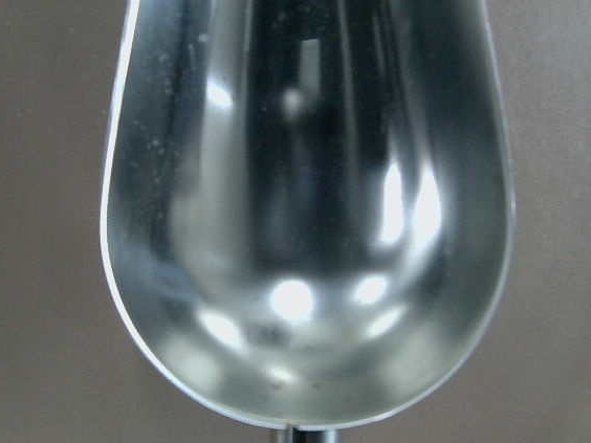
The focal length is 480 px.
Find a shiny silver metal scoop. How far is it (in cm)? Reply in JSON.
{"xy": [307, 193], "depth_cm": 14.0}
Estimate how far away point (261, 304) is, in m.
0.135
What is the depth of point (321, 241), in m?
0.140
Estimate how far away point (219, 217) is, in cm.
13.8
